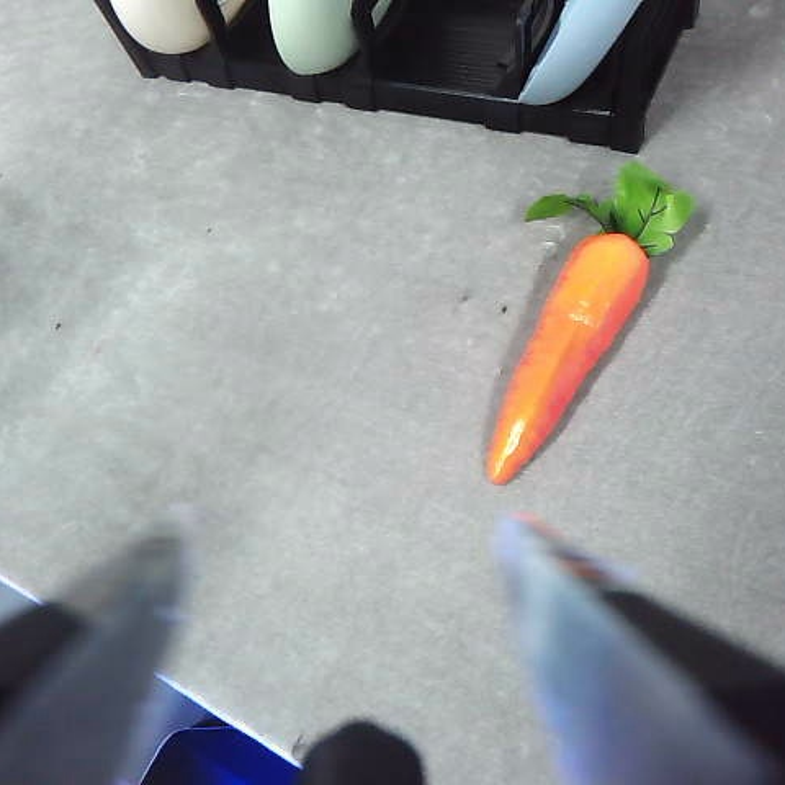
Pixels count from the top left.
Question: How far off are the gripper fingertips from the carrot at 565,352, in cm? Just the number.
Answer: 25.6

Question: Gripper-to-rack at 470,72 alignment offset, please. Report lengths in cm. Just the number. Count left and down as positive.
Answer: -8.1, -9.1

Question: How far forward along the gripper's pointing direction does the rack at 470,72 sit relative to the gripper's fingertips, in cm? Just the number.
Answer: 41.8

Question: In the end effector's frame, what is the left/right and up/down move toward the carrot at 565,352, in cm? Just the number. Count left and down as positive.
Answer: -10.6, 4.2

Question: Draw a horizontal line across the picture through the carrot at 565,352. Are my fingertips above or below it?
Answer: below

